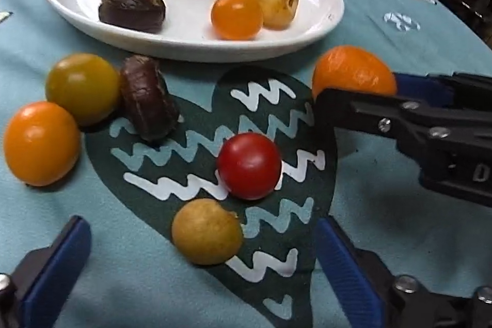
Input: camera to the small yellow-brown fruit seen at (207,232) distance pls
Answer in cm.
Output: It's about 11.6 cm away.
Input: Grasp planning: width of the small yellow-brown fruit seen at (207,232)? Answer in cm.
Output: About 2.8 cm, judging by the image.
